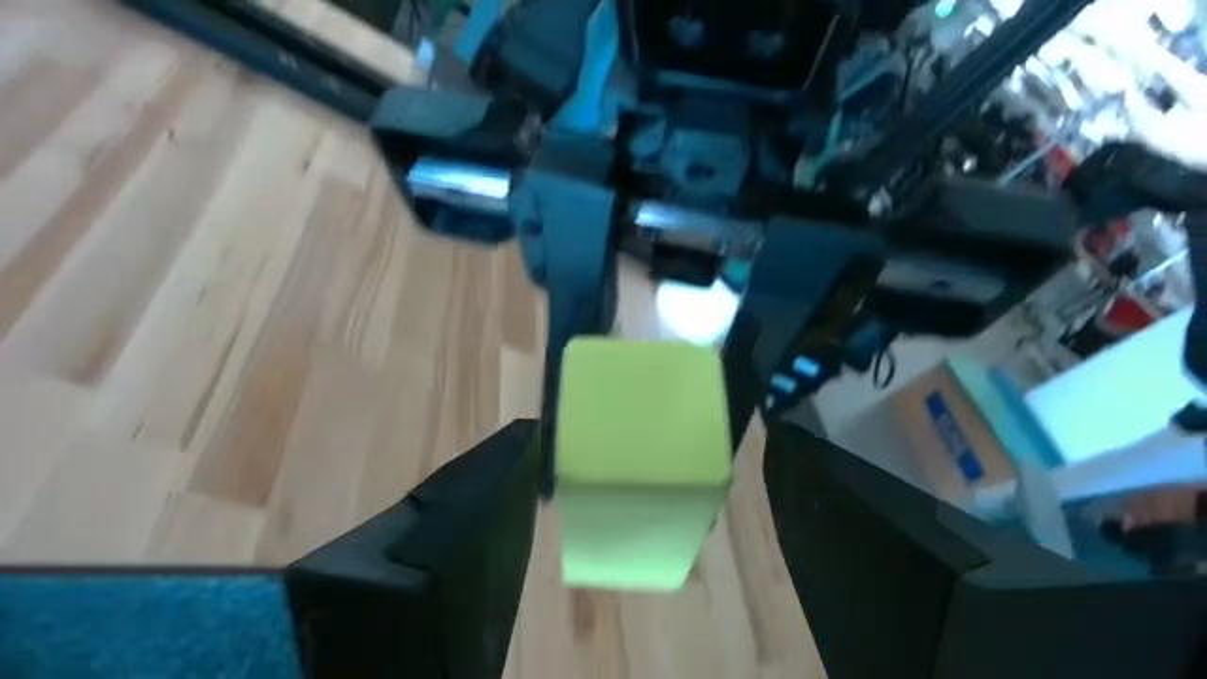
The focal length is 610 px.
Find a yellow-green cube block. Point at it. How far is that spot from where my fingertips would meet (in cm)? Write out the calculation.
Where the fingertips would meet: pixel (664, 451), depth: about 11.0 cm
Yellow-green cube block: pixel (644, 451), depth: about 10.6 cm
Forward = object depth - fingertip depth = 10.6 - 11.0 = -0.4 cm
Right of the fingertips: about -0.4 cm
Down from the fingertips: about -0.1 cm
Total distance = sqrt(forward^2 + right^2 + down^2) = sqrt((-0.4)^2 + (-0.4)^2 + (-0.1)^2) = 0.6 cm
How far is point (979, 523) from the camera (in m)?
0.069
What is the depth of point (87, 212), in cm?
35.6
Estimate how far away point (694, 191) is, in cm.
17.2
